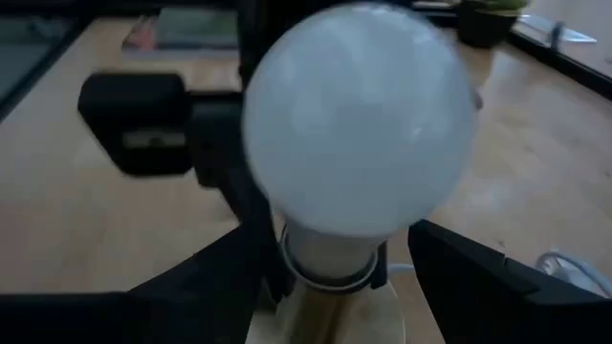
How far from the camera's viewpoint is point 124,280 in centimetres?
18.3

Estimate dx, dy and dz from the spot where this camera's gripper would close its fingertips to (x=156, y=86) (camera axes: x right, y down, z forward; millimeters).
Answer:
(-75, -55, 21)

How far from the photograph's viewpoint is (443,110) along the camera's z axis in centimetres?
5.8

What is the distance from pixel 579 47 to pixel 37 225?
85.1 cm

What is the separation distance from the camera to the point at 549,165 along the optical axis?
0.997 ft

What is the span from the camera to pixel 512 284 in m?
0.061

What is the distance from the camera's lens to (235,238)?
0.279 feet

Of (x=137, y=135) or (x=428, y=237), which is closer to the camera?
(x=428, y=237)

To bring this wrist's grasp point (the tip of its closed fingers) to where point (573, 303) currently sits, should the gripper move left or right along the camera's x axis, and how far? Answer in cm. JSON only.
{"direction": "right", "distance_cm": 3.1}

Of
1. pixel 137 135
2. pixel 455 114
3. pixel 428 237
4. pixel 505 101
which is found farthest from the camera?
pixel 505 101

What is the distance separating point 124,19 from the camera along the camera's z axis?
0.493 m

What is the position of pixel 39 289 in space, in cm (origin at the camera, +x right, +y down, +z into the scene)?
(-15.3, 6.6, 17.5)

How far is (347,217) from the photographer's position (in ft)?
0.200

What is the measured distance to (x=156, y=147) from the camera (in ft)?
0.490

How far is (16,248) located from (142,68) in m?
0.256

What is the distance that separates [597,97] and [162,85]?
0.558 metres

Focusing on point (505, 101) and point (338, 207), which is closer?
point (338, 207)

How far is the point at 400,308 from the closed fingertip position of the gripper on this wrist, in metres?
0.103

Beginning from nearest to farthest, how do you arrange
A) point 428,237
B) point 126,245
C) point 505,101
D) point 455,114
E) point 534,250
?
point 455,114 < point 428,237 < point 126,245 < point 534,250 < point 505,101

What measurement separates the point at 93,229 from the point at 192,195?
0.067 m

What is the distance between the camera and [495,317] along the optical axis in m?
0.064

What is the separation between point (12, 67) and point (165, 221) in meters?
0.318

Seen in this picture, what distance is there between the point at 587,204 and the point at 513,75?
273 mm

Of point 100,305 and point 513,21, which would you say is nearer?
point 100,305

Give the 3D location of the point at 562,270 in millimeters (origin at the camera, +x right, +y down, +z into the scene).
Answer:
(174, 67, 211)

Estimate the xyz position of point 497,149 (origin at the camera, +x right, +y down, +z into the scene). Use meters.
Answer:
(0.193, -0.025, 0.316)

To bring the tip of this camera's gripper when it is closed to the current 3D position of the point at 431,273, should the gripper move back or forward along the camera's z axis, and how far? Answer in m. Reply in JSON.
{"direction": "back", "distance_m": 0.019}
